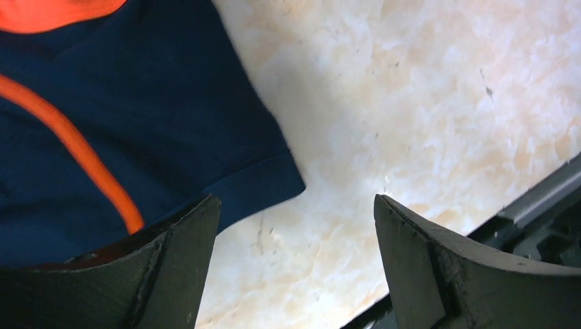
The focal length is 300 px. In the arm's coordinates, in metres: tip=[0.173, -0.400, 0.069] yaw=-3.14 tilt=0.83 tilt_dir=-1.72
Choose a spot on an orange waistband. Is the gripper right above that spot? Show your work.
Orange waistband: pixel (29, 16)
Spot straight below the gripper: (283, 189)
Gap right in the picture: about -0.146 m
Gap up in the picture: about 0.101 m
Picture right, in the arm's axes = (cos(yaw), sin(yaw)) = (cos(-3.14), sin(-3.14)) = (-1.000, -0.002)
Picture up, in the arm's axes = (-sin(yaw), cos(yaw)) = (0.002, -1.000)
Move = gap right * picture right + gap up * picture up = -0.146 * (-1.000, -0.002) + 0.101 * (0.002, -1.000) = (0.146, -0.101) m
New position = tip + move = (0.173, -0.400) + (0.146, -0.101) = (0.319, -0.501) m
Distance to move = sqrt(0.146^2 + (-0.101)^2) = 0.178 m
Lined up (within 0.02 m)? 0.178 >= 0.02, so no
